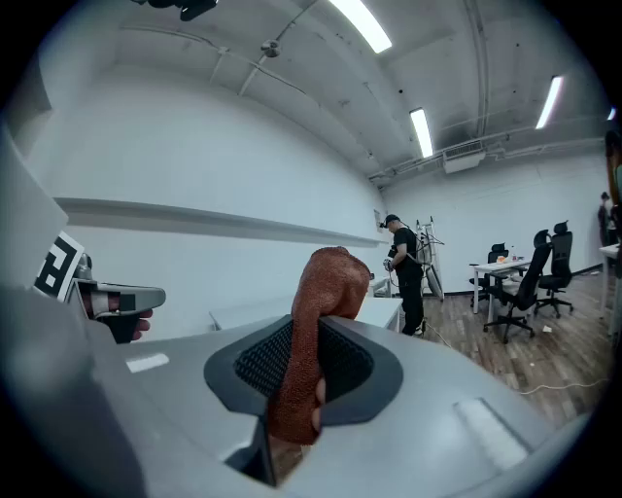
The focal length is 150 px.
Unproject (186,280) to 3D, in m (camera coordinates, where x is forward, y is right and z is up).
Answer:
(0.853, -0.905, -0.250)

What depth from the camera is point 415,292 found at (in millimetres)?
1482

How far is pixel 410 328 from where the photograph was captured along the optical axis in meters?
1.483

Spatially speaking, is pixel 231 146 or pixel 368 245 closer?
pixel 231 146

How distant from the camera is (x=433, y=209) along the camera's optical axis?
278.2 cm

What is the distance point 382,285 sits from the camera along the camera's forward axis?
6.195 feet

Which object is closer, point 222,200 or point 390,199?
point 222,200

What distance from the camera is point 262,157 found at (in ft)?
4.360

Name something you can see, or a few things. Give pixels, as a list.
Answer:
- reddish cloth [326, 282]

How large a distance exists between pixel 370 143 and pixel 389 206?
5.814 feet

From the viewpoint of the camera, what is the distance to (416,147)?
2172 millimetres

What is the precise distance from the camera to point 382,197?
144.61 inches

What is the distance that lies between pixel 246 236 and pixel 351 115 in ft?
7.728

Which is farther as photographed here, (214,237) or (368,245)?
(368,245)

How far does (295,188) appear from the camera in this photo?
1.574 meters

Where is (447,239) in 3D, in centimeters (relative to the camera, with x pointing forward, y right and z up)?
(257.1, 299.9, 13.7)

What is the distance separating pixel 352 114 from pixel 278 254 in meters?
2.356

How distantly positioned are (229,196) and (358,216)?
2035mm
